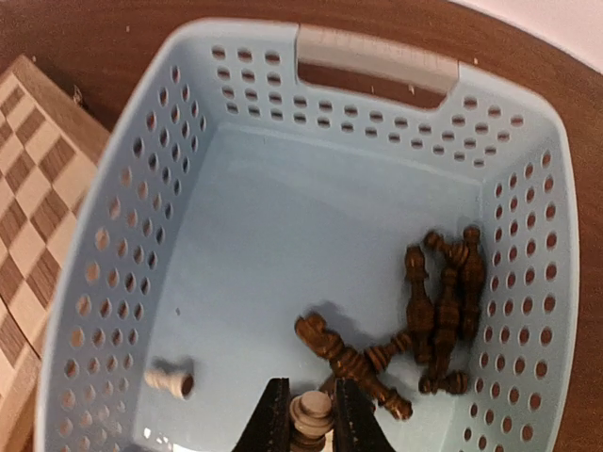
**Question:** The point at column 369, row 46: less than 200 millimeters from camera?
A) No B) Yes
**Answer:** B)

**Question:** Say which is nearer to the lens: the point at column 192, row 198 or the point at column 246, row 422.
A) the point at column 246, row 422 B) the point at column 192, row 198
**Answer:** A)

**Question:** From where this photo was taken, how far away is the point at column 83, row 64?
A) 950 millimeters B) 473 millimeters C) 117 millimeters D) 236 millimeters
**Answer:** D)

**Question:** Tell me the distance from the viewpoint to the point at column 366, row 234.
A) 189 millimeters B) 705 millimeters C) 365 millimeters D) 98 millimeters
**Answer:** A)

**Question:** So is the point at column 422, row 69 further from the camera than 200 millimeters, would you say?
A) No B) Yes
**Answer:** A)

